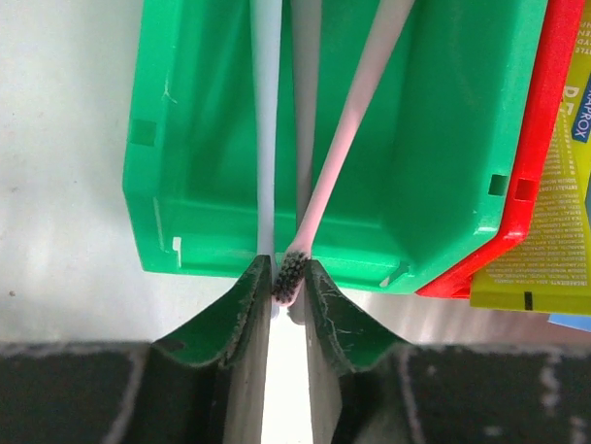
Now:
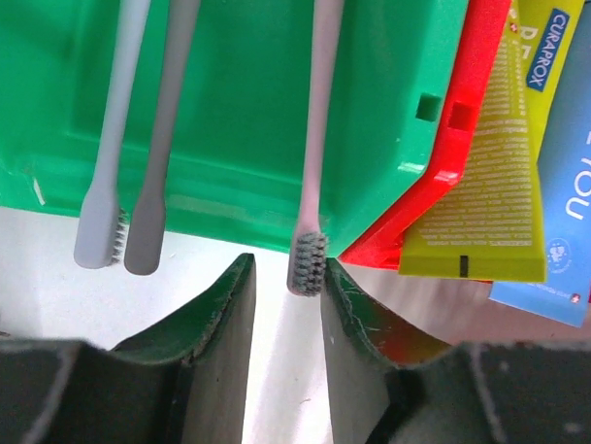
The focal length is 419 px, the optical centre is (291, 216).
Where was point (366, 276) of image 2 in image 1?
[431, 304]
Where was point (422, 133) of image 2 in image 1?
[494, 205]
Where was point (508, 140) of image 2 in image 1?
[561, 196]
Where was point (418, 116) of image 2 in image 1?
[490, 192]
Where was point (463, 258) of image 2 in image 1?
[527, 294]
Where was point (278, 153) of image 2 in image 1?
[353, 202]
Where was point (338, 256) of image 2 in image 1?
[414, 291]
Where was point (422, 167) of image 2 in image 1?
[494, 230]
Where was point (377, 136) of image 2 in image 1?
[453, 203]
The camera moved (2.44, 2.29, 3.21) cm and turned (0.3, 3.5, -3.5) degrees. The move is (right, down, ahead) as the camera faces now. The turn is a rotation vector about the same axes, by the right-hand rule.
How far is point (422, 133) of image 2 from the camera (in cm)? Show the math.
In image 1: (494, 205)
Lens distortion: small
Without the rotation = (494, 205) rotated by (-0.3, -3.5, 3.5) degrees = (463, 219)
Disparity in y = 219 - 133 = 86 px
Pixels from centre = 219 - 216 = 3 px
Depth = (focal length * move down - pixels from centre * move ahead) / disparity = (419 * 2.29 - 3 * 3.21) / 86 = (959.51 - 9.63) / 86 = 949.88 / 86 = 11.0 cm
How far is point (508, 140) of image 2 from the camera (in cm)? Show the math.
In image 1: (561, 196)
Lens distortion: small
Without the rotation = (561, 196) rotated by (-0.3, -3.5, 3.5) degrees = (527, 214)
Disparity in y = 214 - 140 = 74 px
Pixels from centre = 214 - 216 = -2 px
Depth = (focal length * move down - pixels from centre * move ahead) / disparity = (419 * 2.29 - (-2) * 3.21) / 74 = (959.51 - (-6.42)) / 74 = 965.93 / 74 = 13.1 cm
